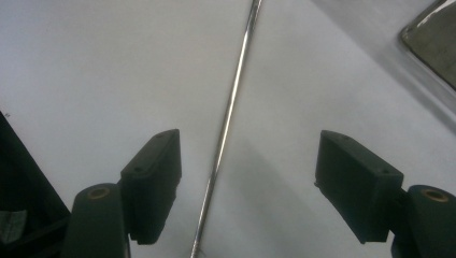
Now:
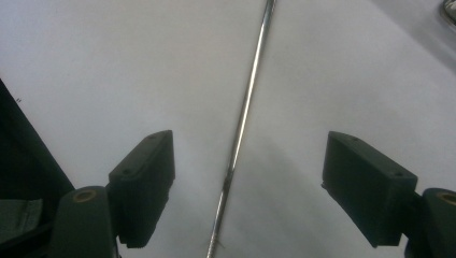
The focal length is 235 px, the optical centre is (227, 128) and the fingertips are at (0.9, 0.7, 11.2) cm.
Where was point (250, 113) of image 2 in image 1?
[234, 116]
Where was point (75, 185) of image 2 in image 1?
[61, 195]
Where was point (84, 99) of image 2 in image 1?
[72, 114]
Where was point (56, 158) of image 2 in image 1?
[43, 171]
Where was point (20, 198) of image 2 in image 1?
[3, 209]
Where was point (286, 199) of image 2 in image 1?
[265, 203]
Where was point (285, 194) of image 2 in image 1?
[265, 198]
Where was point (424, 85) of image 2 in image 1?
[386, 104]
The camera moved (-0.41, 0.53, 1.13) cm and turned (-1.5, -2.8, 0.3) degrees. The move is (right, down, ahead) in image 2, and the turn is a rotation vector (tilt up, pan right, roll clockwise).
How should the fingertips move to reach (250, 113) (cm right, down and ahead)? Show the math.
Same point in image 1: (234, 116)
Lens distortion: small
Without the rotation = (234, 116) rotated by (1.5, 2.8, -0.3) degrees = (245, 110)
Disparity in x = 245 - 250 = -5 px, too small to triangulate
Depth ≈ 14.2 cm
Right of the camera = (x - centre x) · depth / focal length = (250 - 227) · 14.2 / 235 = 1.4 cm
Down from the camera = (y - centre y) · depth / focal length = (113 - 128) · 14.2 / 235 = -0.9 cm
Offset = (right, down, depth) - fingertips = (1.4, -0.9, 14.2) - (0.9, 0.7, 11.2) = (0.5, -1.6, 3.0) cm
Between the fingers? no
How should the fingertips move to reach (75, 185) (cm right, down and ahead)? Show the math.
Same point in image 1: (61, 195)
Lens distortion: small
Without the rotation = (61, 195) rotated by (1.5, 2.8, -0.3) degrees = (79, 187)
Disparity in x = 79 - 75 = 4 px, too small to triangulate
Depth ≈ 13.7 cm
Right of the camera = (x - centre x) · depth / focal length = (75 - 227) · 13.7 / 235 = -8.9 cm
Down from the camera = (y - centre y) · depth / focal length = (185 - 128) · 13.7 / 235 = 3.3 cm
Offset = (right, down, depth) - fingertips = (-8.9, 3.3, 13.7) - (0.9, 0.7, 11.2) = (-9.8, 2.6, 2.5) cm
Between the fingers? no
